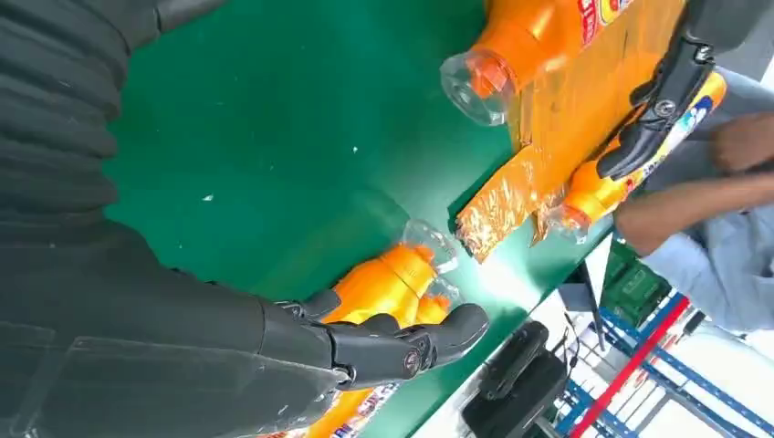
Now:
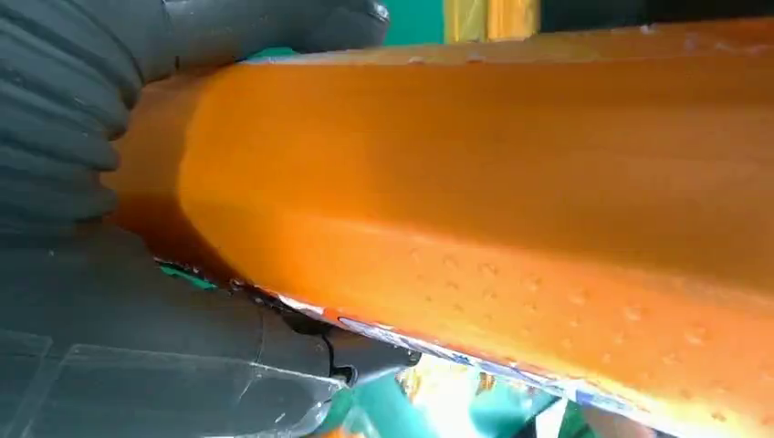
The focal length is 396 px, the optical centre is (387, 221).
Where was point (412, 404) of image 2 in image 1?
[478, 265]
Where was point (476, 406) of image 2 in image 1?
[533, 257]
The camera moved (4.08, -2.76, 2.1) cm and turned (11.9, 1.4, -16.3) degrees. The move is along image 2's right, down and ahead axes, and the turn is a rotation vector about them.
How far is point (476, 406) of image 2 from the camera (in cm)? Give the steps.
Same point in image 1: (533, 257)
Lens distortion: small
With the camera's turn undone = (533, 257) rotated by (-11.9, -1.4, 16.3) degrees = (501, 382)
Shift in x = 501 - 476 = 25 px
Pixels from centre = 501 - 387 = 114 px
Depth = (focal length * move right - pixels from centre * move ahead) / shift = (396 * 4.08 - 114 * 2.1) / 25 = (1615.68 - 239.4) / 25 = 1376.28 / 25 = 55.1 cm
